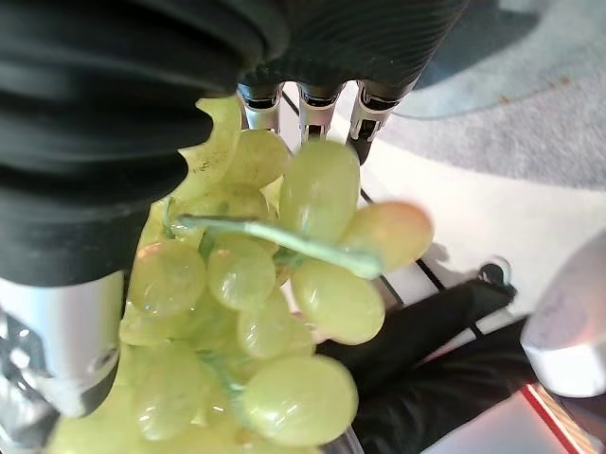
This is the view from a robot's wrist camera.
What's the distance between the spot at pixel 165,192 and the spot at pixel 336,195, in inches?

Around 2 inches.

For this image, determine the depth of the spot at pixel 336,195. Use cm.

That's 10 centimeters.

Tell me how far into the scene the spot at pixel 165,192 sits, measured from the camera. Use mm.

Around 62 millimeters.

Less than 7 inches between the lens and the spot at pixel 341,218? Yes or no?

yes

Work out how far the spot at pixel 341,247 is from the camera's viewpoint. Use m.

Roughly 0.10 meters.

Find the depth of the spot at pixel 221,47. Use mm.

Roughly 56 millimeters.

